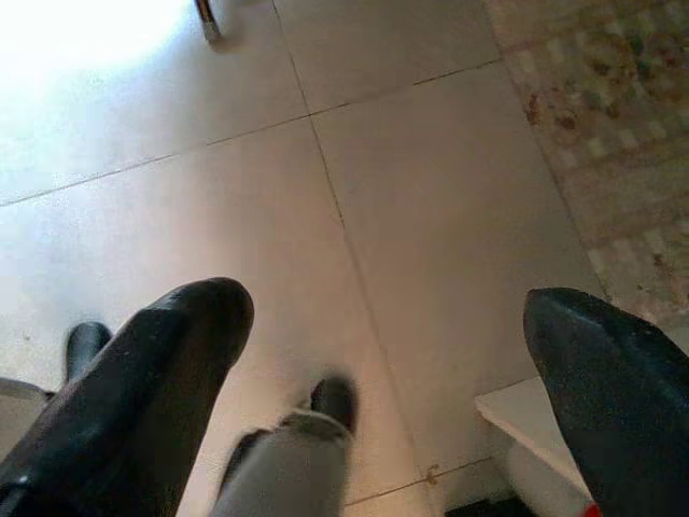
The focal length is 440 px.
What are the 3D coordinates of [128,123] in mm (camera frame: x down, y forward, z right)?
(-207, 684, -341)

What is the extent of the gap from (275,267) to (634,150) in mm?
607

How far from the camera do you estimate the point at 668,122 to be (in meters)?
0.707

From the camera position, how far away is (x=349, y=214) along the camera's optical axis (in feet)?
2.196

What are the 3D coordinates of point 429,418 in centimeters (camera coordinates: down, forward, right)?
(24.2, 64.2, 12.4)

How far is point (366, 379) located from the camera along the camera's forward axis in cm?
64.3

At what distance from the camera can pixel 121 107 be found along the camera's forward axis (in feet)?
2.257

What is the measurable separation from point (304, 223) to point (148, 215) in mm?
240

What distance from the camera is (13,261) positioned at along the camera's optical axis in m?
0.656

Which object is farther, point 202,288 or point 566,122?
point 566,122

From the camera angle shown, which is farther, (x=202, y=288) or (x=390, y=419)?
(x=390, y=419)

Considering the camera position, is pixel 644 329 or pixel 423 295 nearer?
pixel 644 329

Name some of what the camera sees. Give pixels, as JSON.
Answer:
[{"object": "floor tiles", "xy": [431, 163]}]

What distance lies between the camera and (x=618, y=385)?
70mm

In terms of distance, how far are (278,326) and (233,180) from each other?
23.5 cm

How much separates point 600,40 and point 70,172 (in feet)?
2.892

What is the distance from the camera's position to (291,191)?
0.673 meters

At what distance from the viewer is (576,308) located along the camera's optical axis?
0.080m
